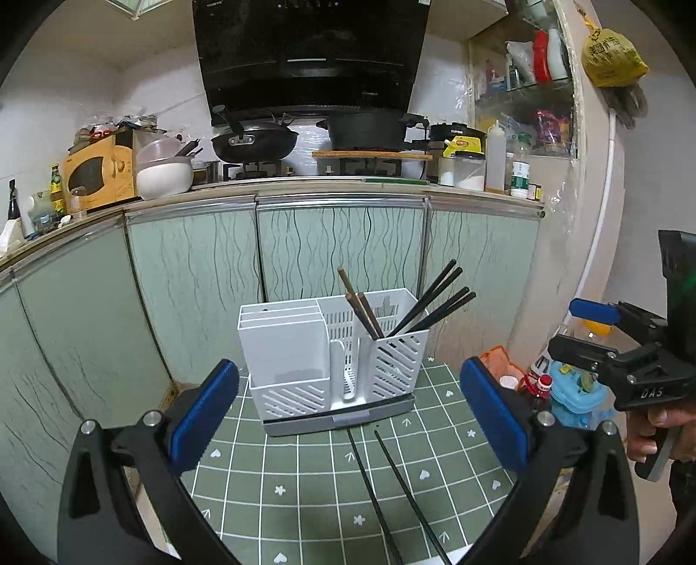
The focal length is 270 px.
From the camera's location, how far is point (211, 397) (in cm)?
8.1

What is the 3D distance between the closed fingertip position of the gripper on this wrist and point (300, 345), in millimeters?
202

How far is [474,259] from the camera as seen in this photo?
746 mm

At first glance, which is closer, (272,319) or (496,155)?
(272,319)

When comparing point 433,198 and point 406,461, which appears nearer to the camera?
point 406,461

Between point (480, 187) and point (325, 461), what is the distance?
80.0 cm

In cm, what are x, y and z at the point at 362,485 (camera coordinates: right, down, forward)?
(1.8, 25.9, 28.2)

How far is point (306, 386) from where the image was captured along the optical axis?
0.326 meters

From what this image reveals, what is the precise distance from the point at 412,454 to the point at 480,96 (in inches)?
57.10

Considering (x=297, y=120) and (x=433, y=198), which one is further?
(x=297, y=120)

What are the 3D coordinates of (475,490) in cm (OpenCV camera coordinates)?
(17.3, 27.7, 25.7)

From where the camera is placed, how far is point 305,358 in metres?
0.328

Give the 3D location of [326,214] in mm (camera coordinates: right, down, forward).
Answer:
(-55, -190, 671)

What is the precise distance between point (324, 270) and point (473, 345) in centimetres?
60.3

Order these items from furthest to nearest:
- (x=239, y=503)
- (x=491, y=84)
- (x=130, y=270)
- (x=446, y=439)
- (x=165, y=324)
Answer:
(x=491, y=84) > (x=165, y=324) > (x=130, y=270) > (x=446, y=439) > (x=239, y=503)

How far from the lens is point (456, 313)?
81.7cm

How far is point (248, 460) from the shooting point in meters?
0.303

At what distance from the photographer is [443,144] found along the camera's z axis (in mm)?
889

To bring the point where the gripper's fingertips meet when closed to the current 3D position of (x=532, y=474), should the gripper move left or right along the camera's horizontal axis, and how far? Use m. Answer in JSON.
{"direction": "right", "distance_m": 0.047}

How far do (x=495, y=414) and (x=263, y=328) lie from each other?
27.4 cm

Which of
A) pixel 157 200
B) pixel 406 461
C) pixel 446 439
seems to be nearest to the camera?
pixel 406 461

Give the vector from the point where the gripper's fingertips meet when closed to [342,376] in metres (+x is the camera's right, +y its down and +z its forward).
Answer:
(-0.007, 0.080, 0.208)

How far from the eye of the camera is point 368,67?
2.633 feet

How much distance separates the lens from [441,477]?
11.22 inches

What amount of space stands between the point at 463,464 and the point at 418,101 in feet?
4.529

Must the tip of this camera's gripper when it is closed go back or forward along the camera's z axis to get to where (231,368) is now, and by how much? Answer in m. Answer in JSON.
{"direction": "back", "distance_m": 0.031}

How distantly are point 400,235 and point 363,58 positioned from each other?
2.525ft
